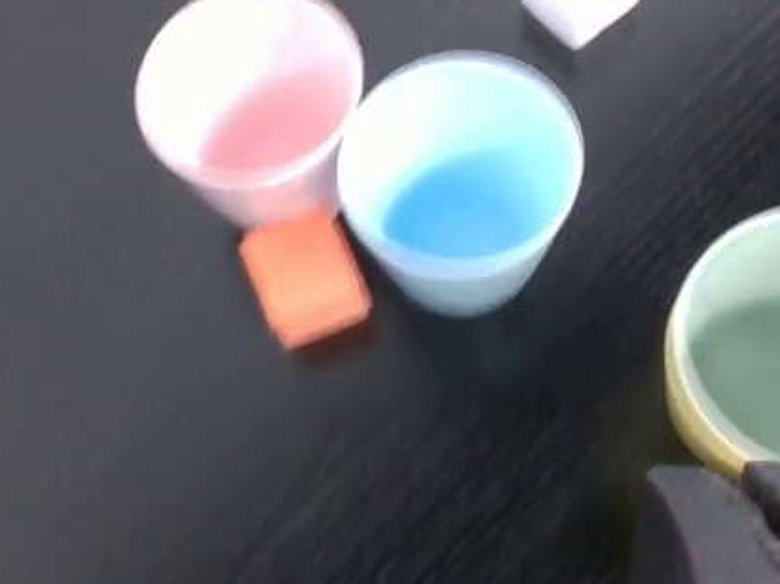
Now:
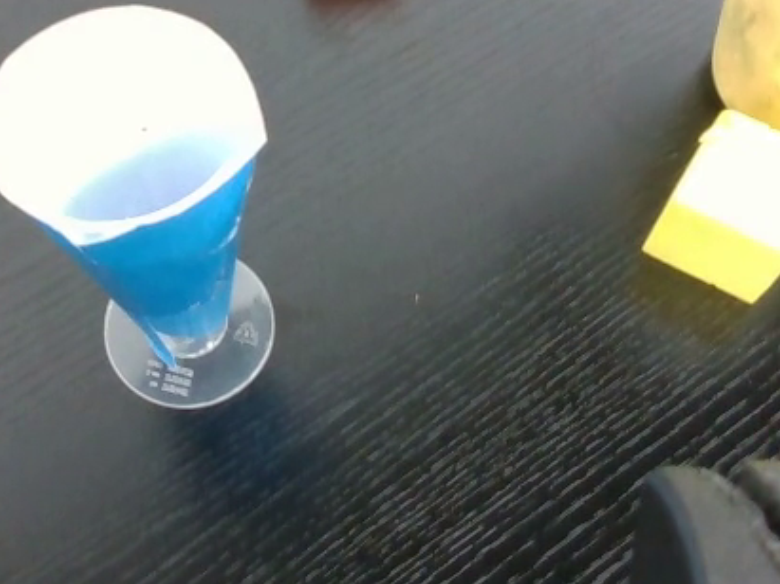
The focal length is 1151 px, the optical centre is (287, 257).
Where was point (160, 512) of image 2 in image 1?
out of view
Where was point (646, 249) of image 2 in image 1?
out of view
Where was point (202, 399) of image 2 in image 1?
out of view
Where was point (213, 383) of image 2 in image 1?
out of view
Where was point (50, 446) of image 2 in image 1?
out of view
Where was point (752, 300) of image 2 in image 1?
out of view
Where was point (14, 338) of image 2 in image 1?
out of view
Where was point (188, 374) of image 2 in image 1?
out of view
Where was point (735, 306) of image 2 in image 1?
out of view
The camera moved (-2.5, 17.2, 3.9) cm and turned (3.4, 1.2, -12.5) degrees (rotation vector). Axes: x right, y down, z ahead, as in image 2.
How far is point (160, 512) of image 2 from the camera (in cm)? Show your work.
Same point in image 1: out of view, so can't triangulate
Depth ≈ 33.2 cm
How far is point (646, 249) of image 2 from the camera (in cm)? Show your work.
Same point in image 1: out of view, so can't triangulate
Depth ≈ 35.9 cm
